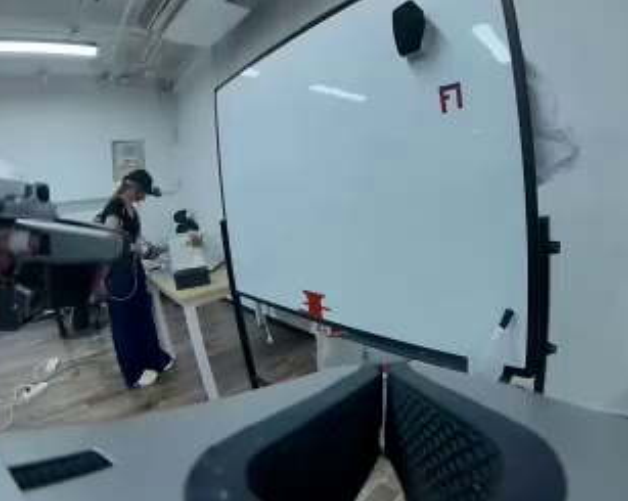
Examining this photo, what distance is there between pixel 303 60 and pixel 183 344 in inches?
113.89

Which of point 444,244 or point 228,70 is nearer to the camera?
point 444,244

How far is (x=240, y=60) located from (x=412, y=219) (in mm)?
2917

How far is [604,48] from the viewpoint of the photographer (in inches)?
29.45

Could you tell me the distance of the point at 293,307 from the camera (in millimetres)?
1091

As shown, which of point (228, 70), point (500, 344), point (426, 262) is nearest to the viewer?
point (500, 344)

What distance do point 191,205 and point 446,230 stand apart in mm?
4267

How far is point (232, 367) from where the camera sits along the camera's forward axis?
248.9 centimetres

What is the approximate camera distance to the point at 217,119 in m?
1.29

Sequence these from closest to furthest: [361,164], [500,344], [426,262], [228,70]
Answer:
[500,344], [426,262], [361,164], [228,70]

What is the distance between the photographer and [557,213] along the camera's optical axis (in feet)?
3.56

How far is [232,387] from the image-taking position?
2.20 m

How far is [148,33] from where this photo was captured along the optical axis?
3027mm

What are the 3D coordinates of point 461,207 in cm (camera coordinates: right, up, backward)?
(29.2, 8.4, -56.2)

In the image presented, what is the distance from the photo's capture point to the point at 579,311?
1.08m

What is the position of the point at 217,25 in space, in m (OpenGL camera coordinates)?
(-1.017, 2.114, -2.545)

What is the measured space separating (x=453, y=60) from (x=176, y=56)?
4415 mm

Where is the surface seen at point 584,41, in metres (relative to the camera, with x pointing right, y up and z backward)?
(1.101, 0.878, -0.804)

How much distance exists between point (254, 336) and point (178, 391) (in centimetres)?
88.7

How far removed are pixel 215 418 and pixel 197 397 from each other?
7.948ft

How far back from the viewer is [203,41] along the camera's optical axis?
2.83 meters

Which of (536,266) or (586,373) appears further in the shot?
(586,373)
